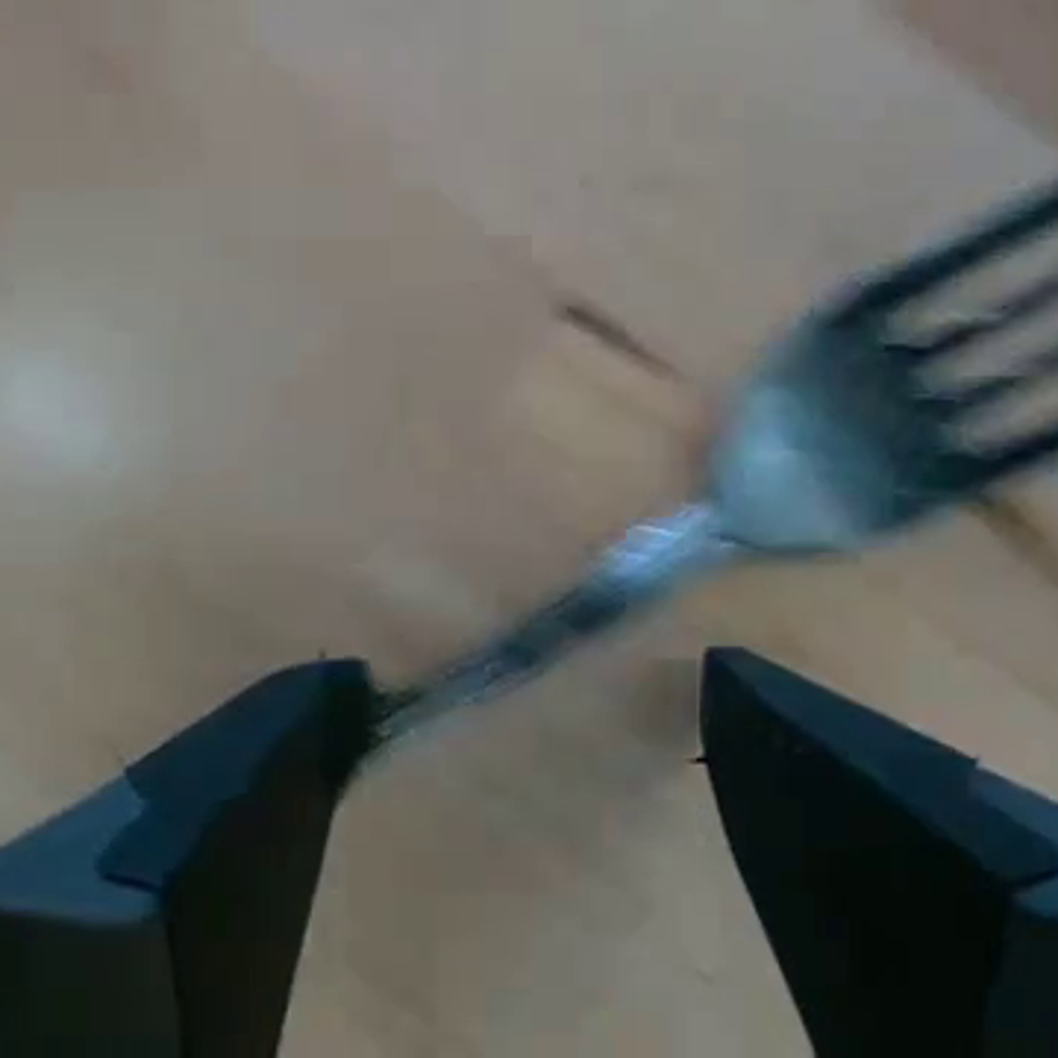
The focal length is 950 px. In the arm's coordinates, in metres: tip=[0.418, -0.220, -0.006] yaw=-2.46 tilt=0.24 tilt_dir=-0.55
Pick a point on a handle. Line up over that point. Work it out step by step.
Handle: at (483, 653)
Going straight down, the gripper lands at: (530, 690)
Error right in the image ≈ -0.006 m
Error up in the image ≈ 0.004 m
Image right, in the arm's axes = (cos(yaw), sin(yaw)) = (cos(-2.46), sin(-2.46)) = (-0.777, -0.630)
Image up, in the arm's axes = (-sin(yaw), cos(yaw)) = (0.630, -0.777)
Move = error right · image right + error up · image up = -0.006 · (-0.777, -0.630) + 0.004 · (0.630, -0.777) = (0.007, 0.001) m
Goal = tip + move = (0.418, -0.220) + (0.007, 0.001) = (0.425, -0.219) m
Distance to move = √(0.007² + 0.001²) = 0.007 m
Lined up before the move (within 0.02 m)? 0.007 < 0.02, so yes
